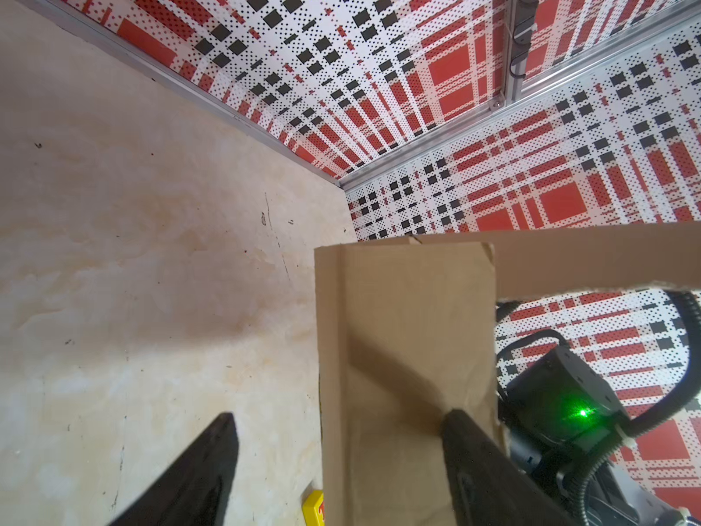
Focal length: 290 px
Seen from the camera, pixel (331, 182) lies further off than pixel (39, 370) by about 616 millimetres.
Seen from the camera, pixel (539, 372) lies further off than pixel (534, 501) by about 201 millimetres.
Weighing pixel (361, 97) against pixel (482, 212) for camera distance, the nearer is pixel (361, 97).
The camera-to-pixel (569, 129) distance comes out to 686 millimetres.
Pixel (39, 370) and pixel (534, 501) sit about 289 millimetres from each other.
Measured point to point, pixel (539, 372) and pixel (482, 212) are 555 millimetres apart.
